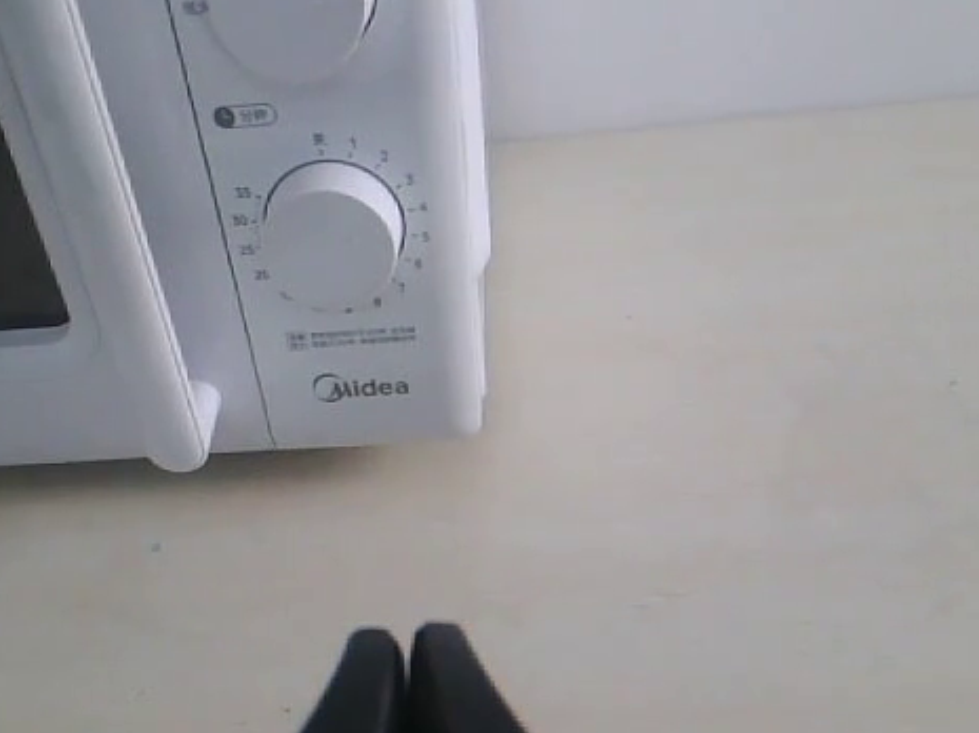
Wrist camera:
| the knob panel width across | 1.7 in. |
